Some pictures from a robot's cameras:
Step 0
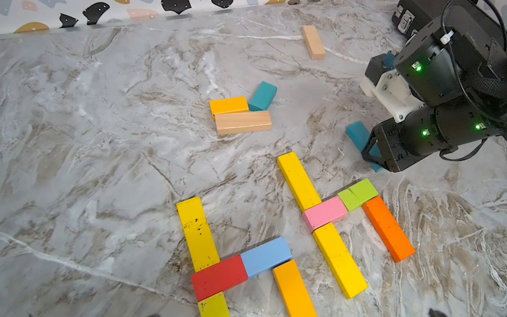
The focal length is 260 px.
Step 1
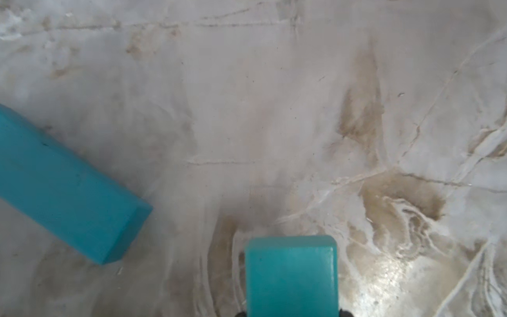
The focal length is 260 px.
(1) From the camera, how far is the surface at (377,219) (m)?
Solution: 0.13
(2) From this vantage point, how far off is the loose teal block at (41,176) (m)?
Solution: 0.13
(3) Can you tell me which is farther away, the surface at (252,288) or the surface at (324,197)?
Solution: surface at (324,197)
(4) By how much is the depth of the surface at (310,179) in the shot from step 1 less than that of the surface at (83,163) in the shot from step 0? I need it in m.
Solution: 0.27
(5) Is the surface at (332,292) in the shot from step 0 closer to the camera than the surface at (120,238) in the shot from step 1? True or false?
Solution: false
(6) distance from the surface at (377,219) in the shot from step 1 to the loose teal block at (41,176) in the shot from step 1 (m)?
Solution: 0.16
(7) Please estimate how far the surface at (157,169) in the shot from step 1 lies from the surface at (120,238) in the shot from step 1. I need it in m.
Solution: 0.03
